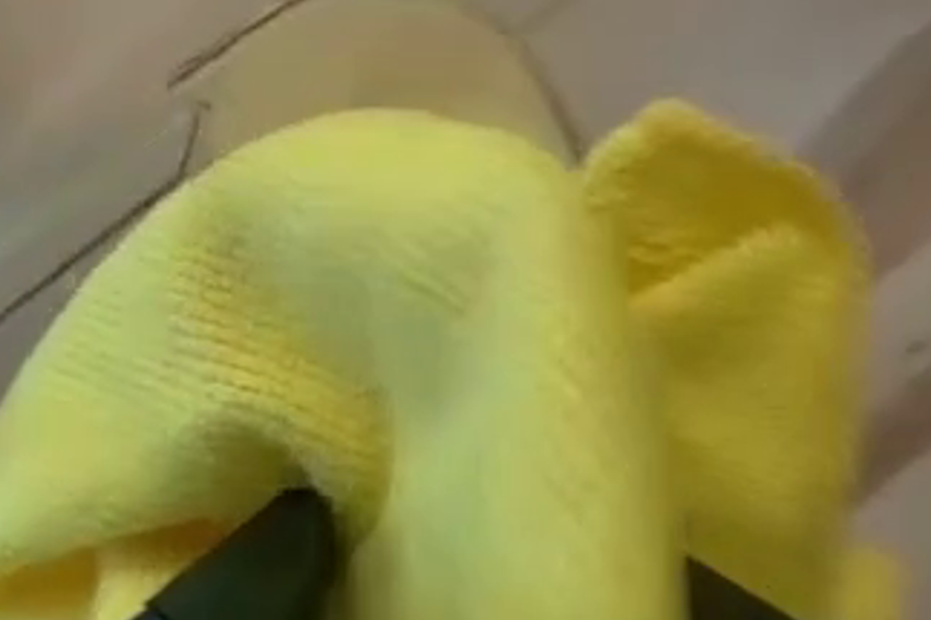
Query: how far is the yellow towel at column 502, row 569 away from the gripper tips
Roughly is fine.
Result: 3 cm
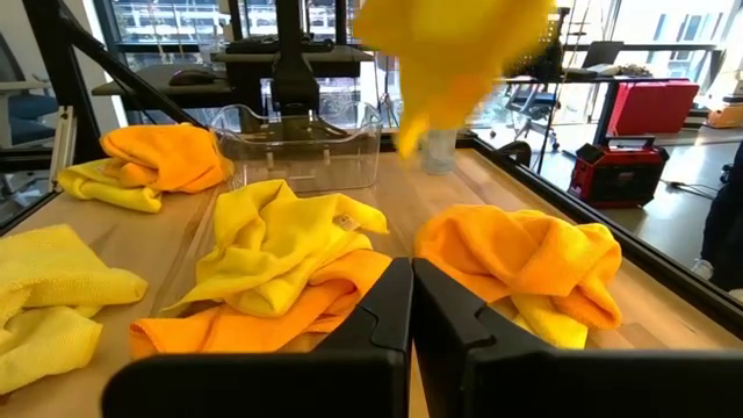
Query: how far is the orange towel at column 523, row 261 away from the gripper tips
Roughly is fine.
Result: 25 cm
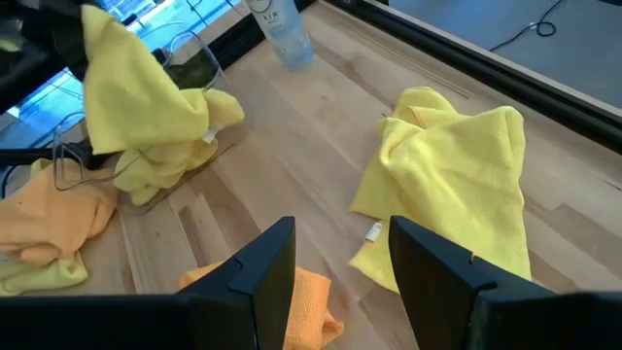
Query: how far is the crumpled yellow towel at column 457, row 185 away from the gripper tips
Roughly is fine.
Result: 22 cm
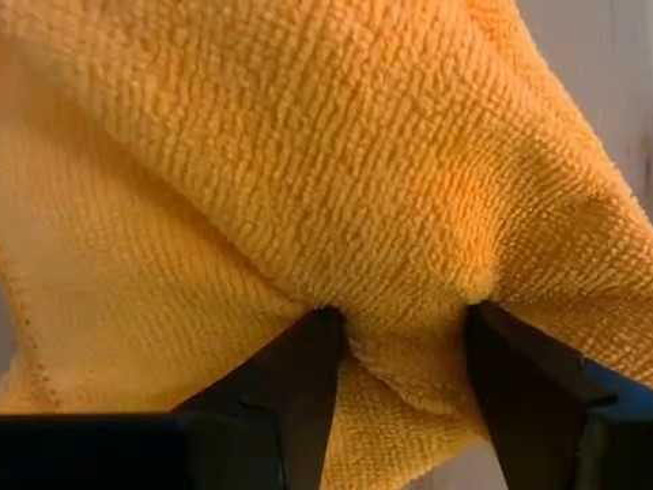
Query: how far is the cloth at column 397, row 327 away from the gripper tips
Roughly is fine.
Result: 1 cm
